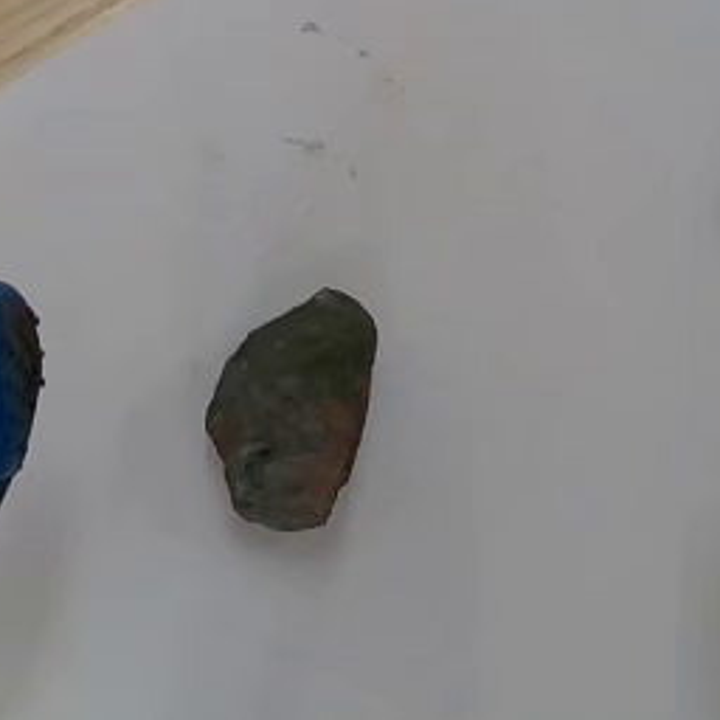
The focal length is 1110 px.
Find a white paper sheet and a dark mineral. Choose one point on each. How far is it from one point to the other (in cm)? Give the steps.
White paper sheet: pixel (586, 712), depth: about 14.1 cm
Dark mineral: pixel (293, 392), depth: about 12.9 cm
Offset across the image: about 5.6 cm
Depth offset = 14.1 - 12.9 = 1.2 cm
Straight-line distance = sqrt(offset across the image^2 + depth offset^2) = sqrt(5.6^2 + 1.2^2) = 5.7 cm
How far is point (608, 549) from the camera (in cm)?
14.7
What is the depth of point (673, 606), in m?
0.147
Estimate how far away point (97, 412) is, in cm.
14.3
